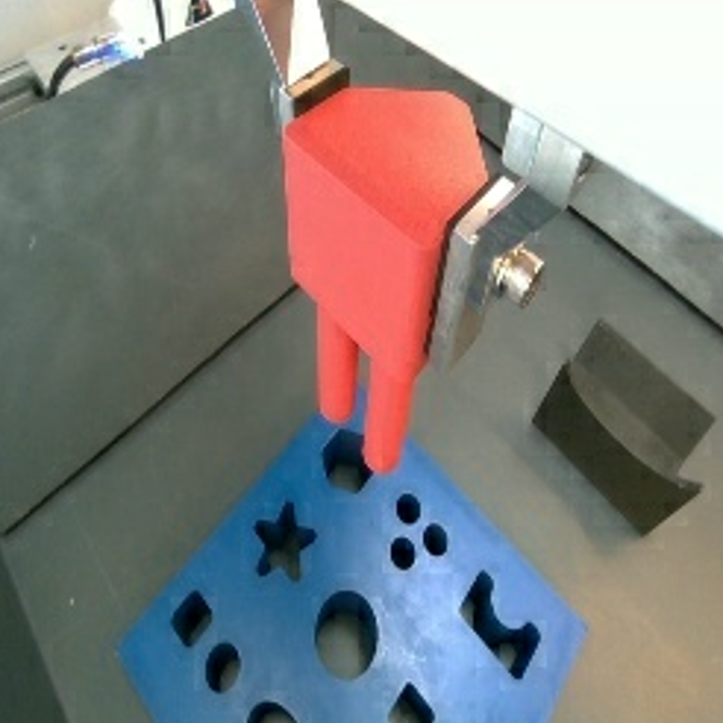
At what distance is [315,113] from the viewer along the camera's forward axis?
13.7 cm

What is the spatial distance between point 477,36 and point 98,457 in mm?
431

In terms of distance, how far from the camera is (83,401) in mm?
417

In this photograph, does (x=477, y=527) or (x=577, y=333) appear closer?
(x=477, y=527)

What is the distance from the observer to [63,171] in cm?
48.0

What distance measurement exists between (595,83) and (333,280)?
86mm

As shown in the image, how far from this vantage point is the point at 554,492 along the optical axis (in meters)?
0.42

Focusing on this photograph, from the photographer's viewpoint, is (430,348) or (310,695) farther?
(310,695)

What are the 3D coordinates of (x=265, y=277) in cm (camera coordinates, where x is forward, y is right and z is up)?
(48.6, -10.1, 6.7)

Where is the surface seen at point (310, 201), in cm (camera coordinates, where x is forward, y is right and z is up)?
(13.3, -1.5, 3.5)

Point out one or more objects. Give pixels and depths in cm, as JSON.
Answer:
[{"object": "blue block", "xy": [189, 612], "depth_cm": 32.6}]

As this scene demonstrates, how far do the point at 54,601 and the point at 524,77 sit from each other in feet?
1.39

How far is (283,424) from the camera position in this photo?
434 millimetres

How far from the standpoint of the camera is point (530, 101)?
76 millimetres

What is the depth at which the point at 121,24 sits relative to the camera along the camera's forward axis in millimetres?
712

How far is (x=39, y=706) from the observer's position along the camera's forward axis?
30.1 centimetres

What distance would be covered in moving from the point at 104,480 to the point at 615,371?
48.9 cm

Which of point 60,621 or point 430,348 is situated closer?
point 430,348
